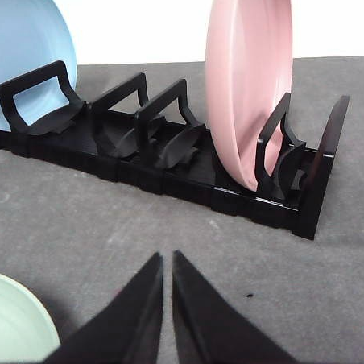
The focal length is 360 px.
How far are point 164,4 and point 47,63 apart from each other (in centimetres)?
27.7

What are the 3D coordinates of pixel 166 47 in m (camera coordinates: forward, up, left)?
(0.683, 0.253, 0.030)

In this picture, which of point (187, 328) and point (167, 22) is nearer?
point (187, 328)

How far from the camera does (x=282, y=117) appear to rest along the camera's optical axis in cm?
32.7

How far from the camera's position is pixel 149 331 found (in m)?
0.087

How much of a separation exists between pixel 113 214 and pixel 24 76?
0.664 feet

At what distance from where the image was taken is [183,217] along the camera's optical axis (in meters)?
0.323

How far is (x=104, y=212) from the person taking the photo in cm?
32.8

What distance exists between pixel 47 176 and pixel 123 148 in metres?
0.084

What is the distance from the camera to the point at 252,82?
13.82 inches

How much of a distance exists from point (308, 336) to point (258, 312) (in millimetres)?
32

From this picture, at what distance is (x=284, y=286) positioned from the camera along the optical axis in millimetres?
263

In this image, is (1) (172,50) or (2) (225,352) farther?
(1) (172,50)

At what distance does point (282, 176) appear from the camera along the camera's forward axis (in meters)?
0.334

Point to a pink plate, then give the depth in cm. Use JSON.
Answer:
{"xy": [248, 81], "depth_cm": 34.3}

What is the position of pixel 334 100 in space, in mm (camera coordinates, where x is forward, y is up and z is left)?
(530, 116, -217)

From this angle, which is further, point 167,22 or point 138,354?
point 167,22

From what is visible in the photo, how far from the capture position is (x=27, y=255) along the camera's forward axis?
0.284m
